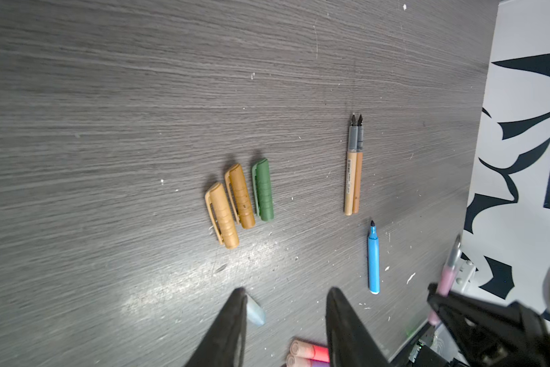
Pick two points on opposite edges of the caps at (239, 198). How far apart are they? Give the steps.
Physical size ≈ 5.7 cm
Opposite edges: (231, 166), (247, 228)
Size in pixels = √((247 - 231)² + (228 - 166)²) = 64 px
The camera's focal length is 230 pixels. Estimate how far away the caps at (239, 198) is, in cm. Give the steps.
Distance = focal length × physical size / size in pixels = 230 × 5.7 / 64 = 20.5 cm
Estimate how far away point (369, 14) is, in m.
0.277
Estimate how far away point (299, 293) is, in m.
0.284
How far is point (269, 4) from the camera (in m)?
0.202
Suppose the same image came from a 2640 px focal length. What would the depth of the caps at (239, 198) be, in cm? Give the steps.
Distance = focal length × physical size / size in pixels = 2640 × 5.7 / 64 = 235.1 cm
